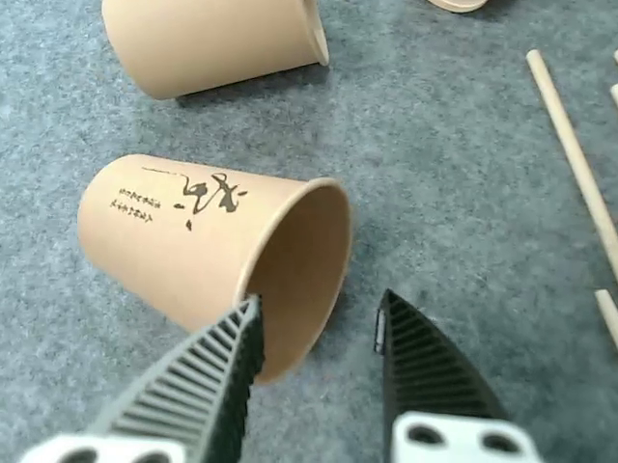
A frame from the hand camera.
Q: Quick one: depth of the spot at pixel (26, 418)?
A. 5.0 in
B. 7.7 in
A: B.
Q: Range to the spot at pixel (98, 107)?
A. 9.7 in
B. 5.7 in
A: A.
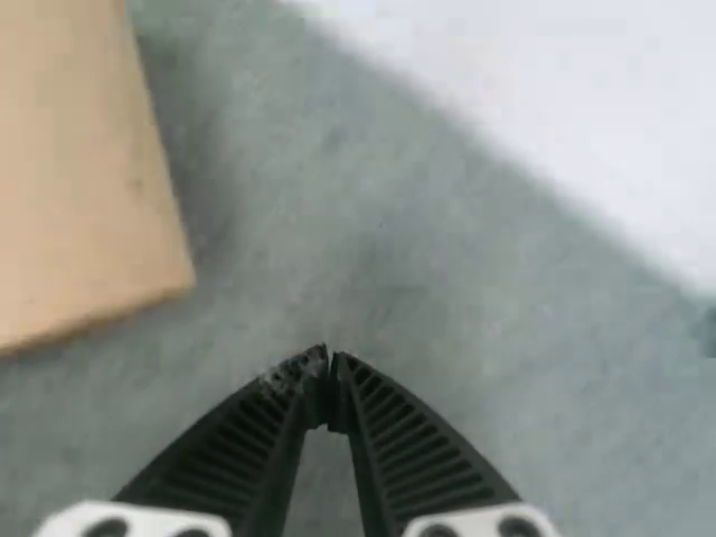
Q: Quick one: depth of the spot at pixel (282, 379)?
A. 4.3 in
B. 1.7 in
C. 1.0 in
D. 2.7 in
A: A.
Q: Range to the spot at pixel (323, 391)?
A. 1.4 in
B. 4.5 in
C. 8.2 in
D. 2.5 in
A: B.
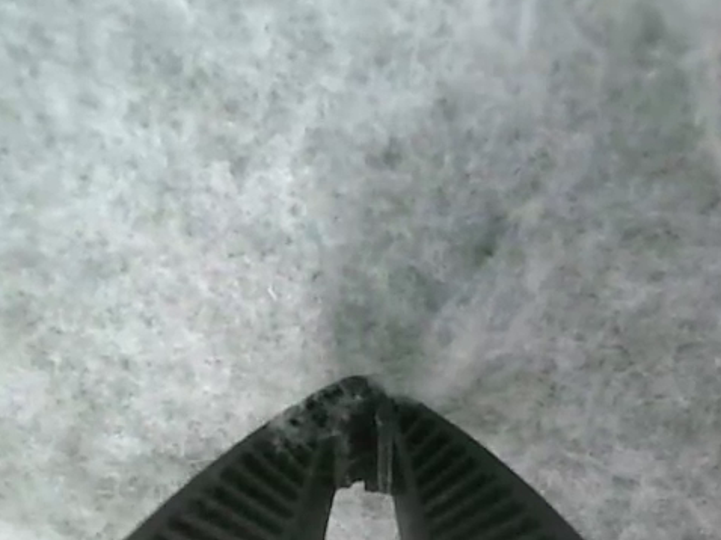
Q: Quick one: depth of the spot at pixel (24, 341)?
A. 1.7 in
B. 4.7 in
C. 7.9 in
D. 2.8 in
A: B.
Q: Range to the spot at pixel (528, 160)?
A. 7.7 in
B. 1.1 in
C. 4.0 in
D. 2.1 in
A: C.
